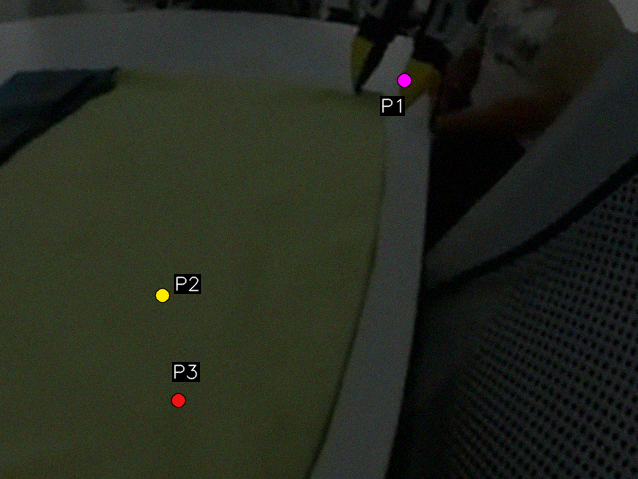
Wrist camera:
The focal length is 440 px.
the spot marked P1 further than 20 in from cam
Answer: Nope.
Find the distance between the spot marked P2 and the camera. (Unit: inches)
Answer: ~7.0 in.
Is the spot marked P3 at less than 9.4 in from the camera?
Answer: Yep.
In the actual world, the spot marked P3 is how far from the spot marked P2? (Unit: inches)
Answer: ~2.0 in.
